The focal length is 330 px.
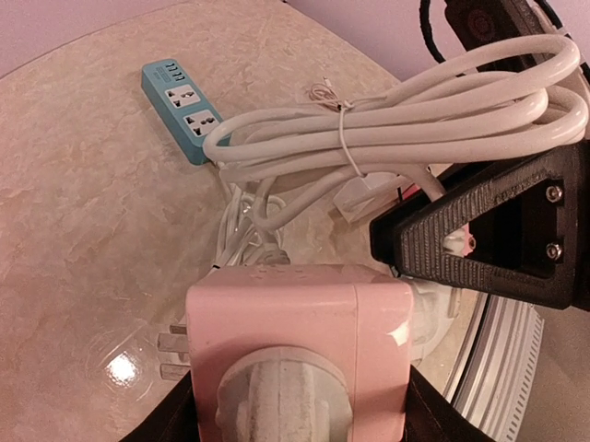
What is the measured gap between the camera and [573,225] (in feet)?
0.29

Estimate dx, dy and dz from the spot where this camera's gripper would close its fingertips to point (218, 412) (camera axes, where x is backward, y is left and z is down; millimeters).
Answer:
(26, 20, -5)

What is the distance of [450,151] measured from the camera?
0.09 m

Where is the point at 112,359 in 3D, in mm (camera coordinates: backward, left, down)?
(-225, 152, 115)

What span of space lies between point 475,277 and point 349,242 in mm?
272

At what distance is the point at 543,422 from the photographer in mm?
331

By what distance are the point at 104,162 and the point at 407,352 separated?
339mm

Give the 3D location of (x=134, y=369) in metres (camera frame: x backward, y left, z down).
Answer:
(-0.228, 0.134, 0.123)

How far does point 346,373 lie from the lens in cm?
7.7

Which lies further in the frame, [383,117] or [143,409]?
[143,409]

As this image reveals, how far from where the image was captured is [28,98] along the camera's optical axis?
299 mm

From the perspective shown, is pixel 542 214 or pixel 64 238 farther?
pixel 64 238

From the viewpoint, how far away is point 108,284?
253mm

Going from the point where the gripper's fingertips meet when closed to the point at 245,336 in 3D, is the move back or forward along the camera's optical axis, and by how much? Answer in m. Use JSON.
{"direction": "back", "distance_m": 0.019}

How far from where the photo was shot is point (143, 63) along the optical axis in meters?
0.39

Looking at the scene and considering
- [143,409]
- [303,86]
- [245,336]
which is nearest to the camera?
[245,336]

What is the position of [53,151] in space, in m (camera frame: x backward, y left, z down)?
(-0.285, 0.267, -0.077)

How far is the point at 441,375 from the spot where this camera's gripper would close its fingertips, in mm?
312

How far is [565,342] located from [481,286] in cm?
58.7

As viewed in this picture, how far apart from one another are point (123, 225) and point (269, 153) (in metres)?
0.23

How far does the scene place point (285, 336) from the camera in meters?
0.08

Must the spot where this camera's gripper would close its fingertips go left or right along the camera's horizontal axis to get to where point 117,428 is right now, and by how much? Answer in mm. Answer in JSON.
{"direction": "left", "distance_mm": 146}

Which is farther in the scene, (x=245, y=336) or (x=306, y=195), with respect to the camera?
(x=306, y=195)

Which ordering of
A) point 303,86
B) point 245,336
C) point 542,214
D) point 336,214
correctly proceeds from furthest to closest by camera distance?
point 303,86
point 336,214
point 542,214
point 245,336

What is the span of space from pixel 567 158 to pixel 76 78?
494 mm

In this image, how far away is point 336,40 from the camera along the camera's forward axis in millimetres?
609

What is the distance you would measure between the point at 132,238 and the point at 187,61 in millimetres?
288
